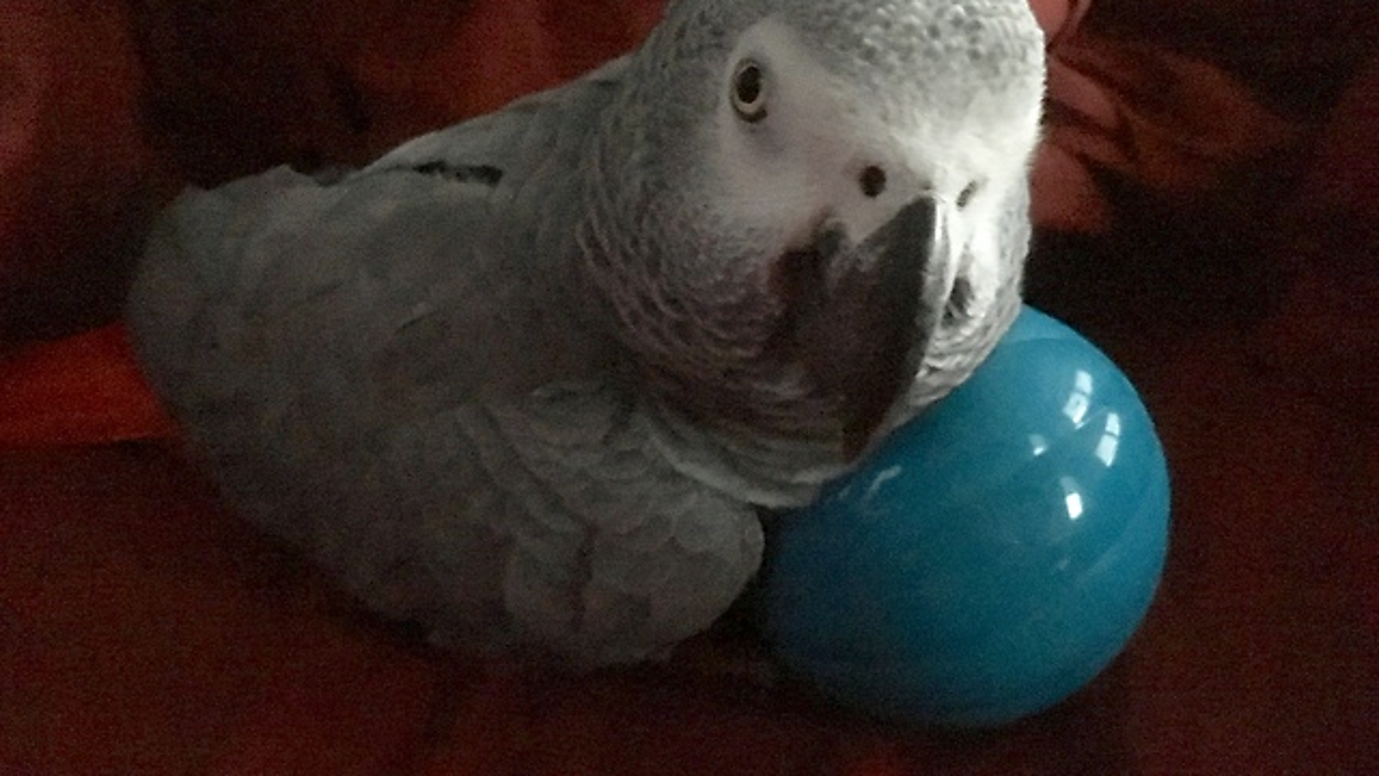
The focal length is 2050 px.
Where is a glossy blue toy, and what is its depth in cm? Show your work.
Position in the image: (979, 546)
Edges: (819, 688), (1138, 404)
Size in pixels = √((1138 - 819)² + (688 - 404)²) = 427 px
Actual size ≈ 7.0 cm
Depth = focal length · actual size / size in pixels = 2050 · 7.0 / 427 = 33.6 cm
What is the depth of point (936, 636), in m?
0.333
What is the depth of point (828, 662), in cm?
34.9
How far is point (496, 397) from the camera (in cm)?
32.7
